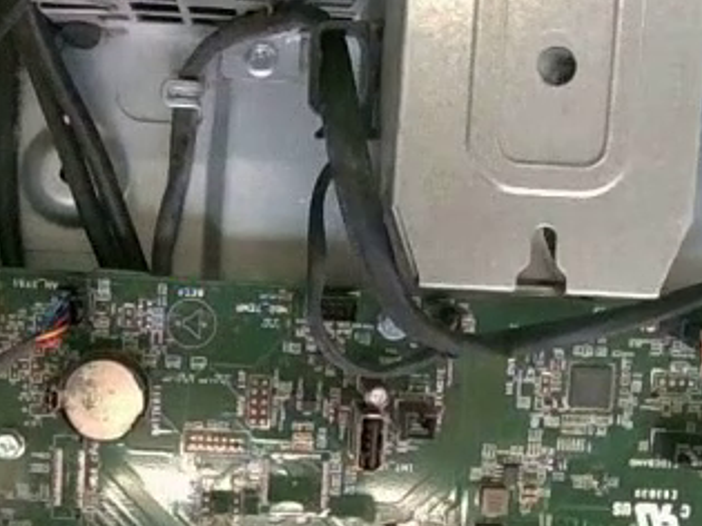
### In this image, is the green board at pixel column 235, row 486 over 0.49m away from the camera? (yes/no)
no

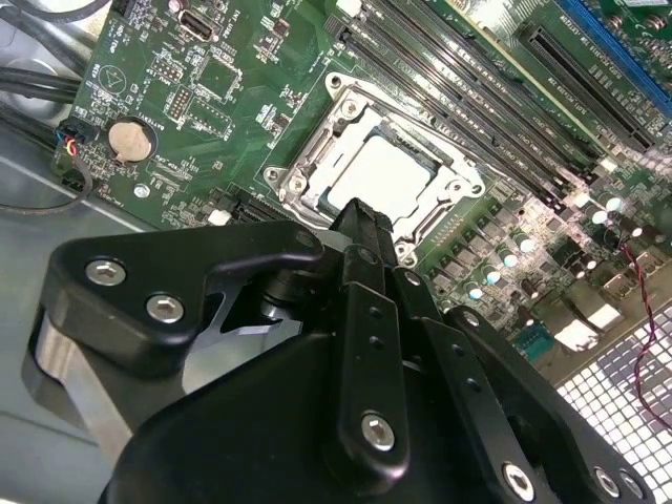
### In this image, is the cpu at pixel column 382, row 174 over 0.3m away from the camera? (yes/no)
no

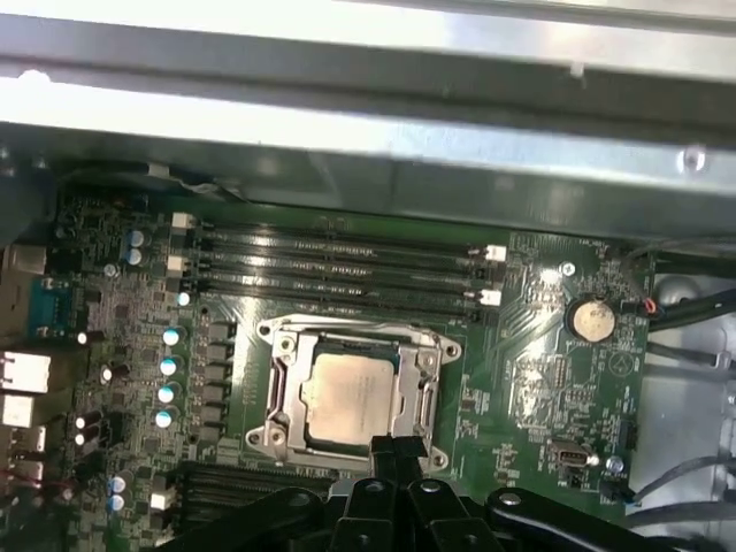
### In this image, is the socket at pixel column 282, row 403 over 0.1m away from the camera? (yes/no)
yes

